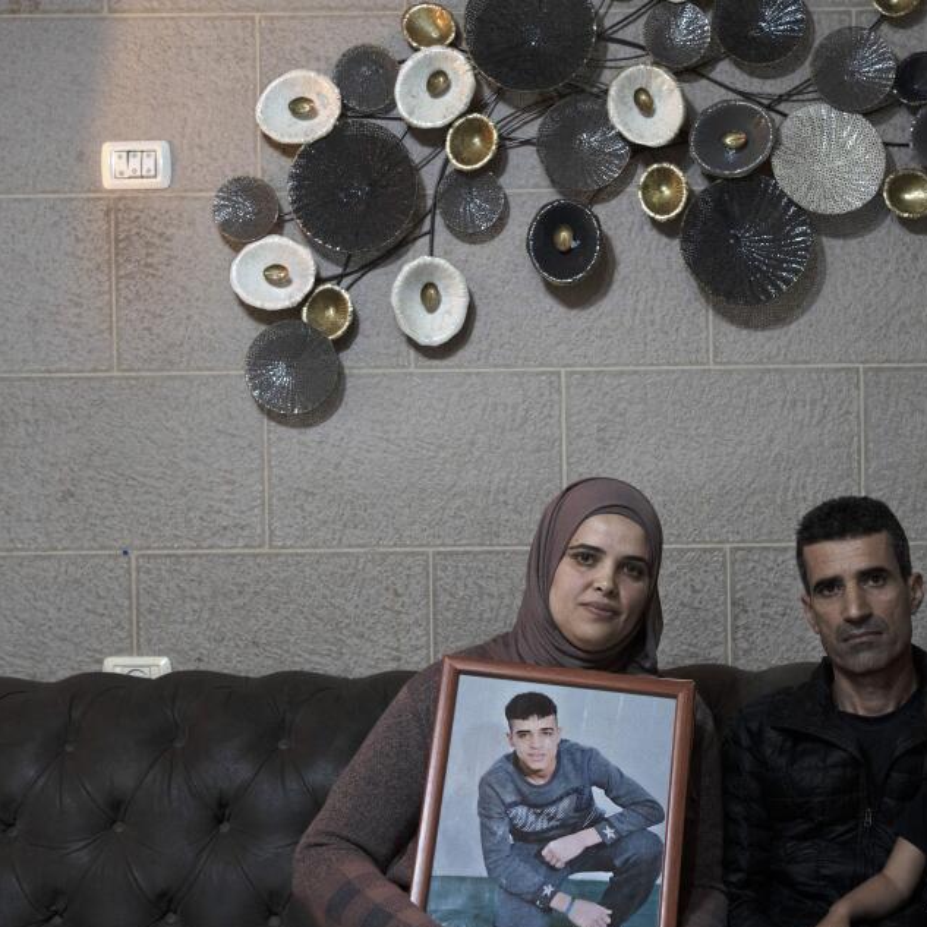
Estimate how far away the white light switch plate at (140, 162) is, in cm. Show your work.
Opposite edges: (100, 165), (171, 165)
Physical size ≈ 14.6 cm
Apparent size = 171 − 100 = 71 px
Focal length ≈ 1410 px
Depth = focal length × physical size / apparent size = 1410 × 14.6 / 71 = 289.9 cm
